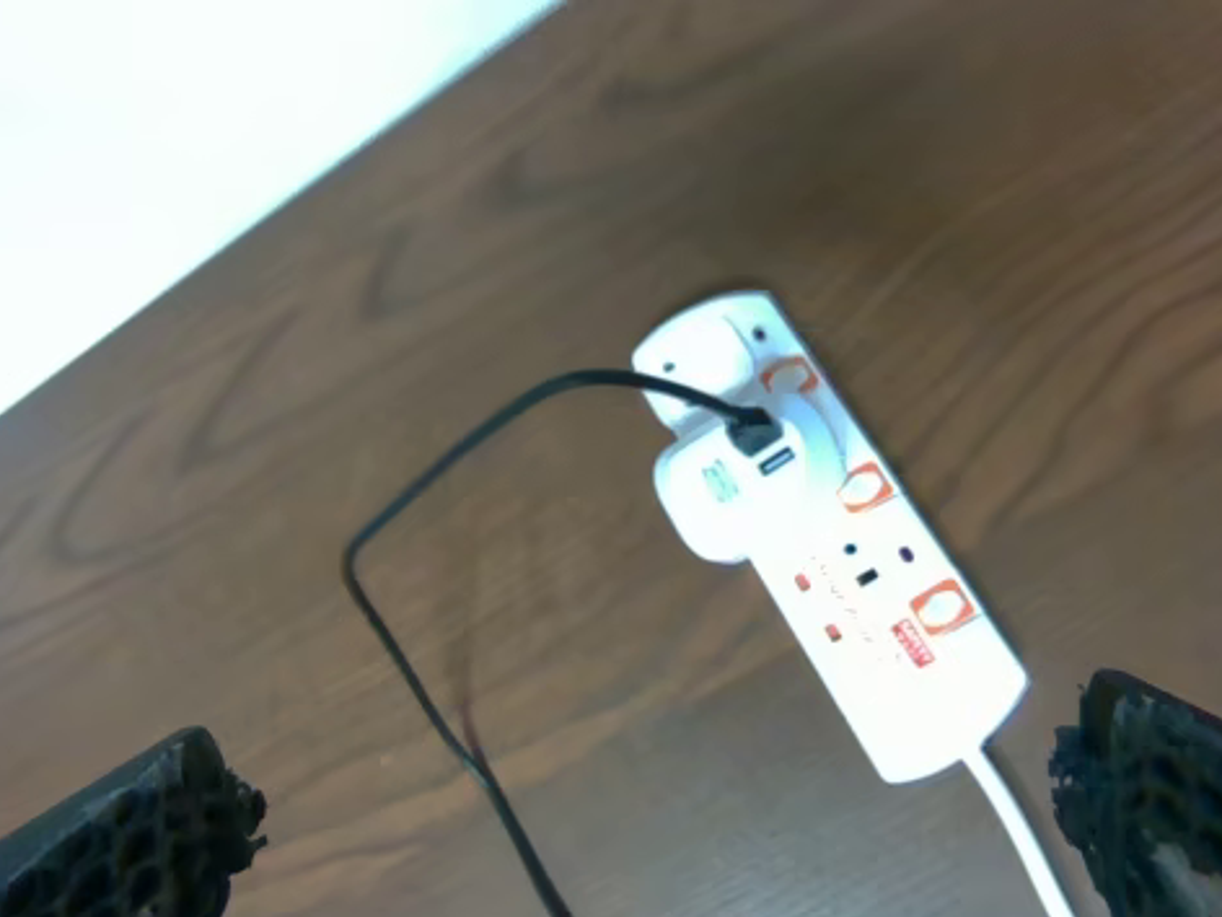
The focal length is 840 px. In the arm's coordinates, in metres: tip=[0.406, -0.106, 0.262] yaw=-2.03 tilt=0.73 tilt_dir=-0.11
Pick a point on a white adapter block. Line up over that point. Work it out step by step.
White adapter block: at (798, 509)
Spot straight below the gripper: (815, 706)
Offset right in the picture: about 0.001 m
Offset up in the picture: about 0.072 m
Picture right, in the arm's axes = (cos(yaw), sin(yaw)) = (cos(-2.03), sin(-2.03)) = (-0.443, -0.896)
Picture up, in the arm's axes = (-sin(yaw), cos(yaw)) = (0.896, -0.443)
Move = offset right * picture right + offset up * picture up = 0.001 * (-0.443, -0.896) + 0.072 * (0.896, -0.443) = (0.064, -0.033) m
Goal = tip + move = (0.406, -0.106) + (0.064, -0.033) = (0.470, -0.139) m
Length of the move = sqrt(0.064^2 + (-0.033)^2) = 0.072 m
Lined up before moving (within 0.02 m)? 0.072 >= 0.02, so no
